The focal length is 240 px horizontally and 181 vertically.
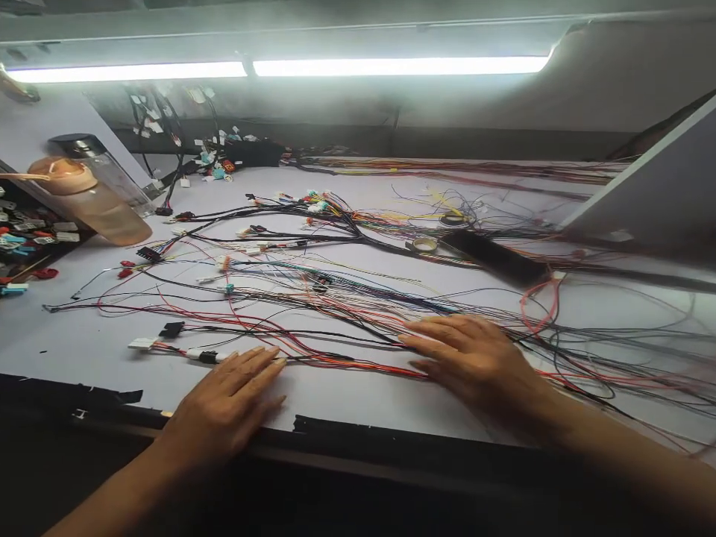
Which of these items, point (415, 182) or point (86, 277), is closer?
point (86, 277)

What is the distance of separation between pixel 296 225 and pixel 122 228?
0.33 metres

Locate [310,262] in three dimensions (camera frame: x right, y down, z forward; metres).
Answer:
(-0.086, -0.014, 0.408)

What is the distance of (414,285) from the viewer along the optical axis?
15.27 inches

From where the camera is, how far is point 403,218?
527mm

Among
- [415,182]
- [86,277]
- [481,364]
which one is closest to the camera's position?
[481,364]

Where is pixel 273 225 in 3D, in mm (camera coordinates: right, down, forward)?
(-183, -124, 484)

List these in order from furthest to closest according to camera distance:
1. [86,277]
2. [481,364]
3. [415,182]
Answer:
[415,182], [86,277], [481,364]

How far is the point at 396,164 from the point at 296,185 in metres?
0.35

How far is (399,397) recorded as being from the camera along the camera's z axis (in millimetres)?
272

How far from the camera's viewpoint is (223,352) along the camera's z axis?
0.28 metres

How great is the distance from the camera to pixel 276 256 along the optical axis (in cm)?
42.3

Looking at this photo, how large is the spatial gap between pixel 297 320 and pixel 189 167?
79.4cm

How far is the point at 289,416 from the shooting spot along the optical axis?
0.24 meters

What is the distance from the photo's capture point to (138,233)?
1.396ft

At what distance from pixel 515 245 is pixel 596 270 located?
129 millimetres

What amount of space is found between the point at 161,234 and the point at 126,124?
15.97 inches

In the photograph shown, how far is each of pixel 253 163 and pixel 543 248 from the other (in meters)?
0.81

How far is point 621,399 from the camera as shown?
0.952 feet

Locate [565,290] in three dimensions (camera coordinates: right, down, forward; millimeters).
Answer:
(326, 46, 424)

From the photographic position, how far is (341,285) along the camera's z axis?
37.4cm
